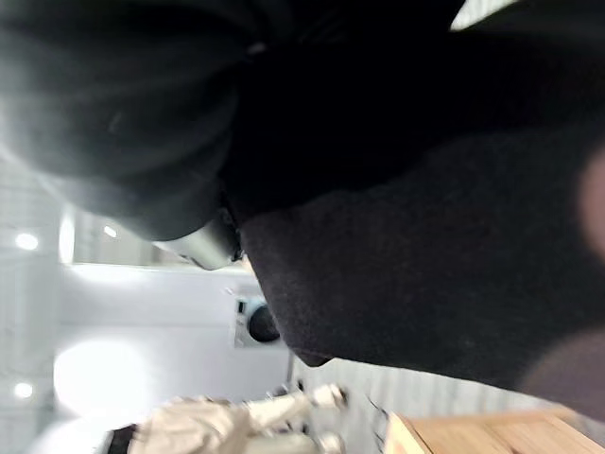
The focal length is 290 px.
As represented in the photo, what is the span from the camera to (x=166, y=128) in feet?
0.23

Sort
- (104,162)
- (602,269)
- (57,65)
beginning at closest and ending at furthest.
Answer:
(57,65) < (104,162) < (602,269)

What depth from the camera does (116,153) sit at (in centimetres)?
7.0

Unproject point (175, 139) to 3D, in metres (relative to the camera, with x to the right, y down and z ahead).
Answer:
(-0.030, -0.025, 0.073)

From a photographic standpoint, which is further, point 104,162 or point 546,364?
point 546,364

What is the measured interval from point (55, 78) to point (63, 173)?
1.11 inches

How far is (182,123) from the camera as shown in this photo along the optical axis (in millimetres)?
70

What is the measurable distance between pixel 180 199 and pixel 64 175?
2.9 centimetres

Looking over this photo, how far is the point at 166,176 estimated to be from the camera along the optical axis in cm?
8.2

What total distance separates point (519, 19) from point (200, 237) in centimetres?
14.1

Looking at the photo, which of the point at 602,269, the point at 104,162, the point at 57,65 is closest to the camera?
the point at 57,65

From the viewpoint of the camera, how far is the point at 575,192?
110 mm

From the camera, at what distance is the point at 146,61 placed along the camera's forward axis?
0.180ft

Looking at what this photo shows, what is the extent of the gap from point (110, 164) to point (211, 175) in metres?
0.03

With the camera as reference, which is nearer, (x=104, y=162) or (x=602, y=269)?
(x=104, y=162)

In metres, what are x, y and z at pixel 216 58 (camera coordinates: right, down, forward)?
(-0.017, -0.039, 0.061)

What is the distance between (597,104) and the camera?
0.334 feet

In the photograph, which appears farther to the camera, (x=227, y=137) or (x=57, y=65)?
(x=227, y=137)

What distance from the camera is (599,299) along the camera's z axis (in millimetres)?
116

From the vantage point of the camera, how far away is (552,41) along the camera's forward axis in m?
0.10

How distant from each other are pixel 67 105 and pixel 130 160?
0.02 metres

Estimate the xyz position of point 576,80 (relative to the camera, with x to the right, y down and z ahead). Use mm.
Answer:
(104, -58, 102)

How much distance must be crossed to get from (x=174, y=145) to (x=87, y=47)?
2.7 cm
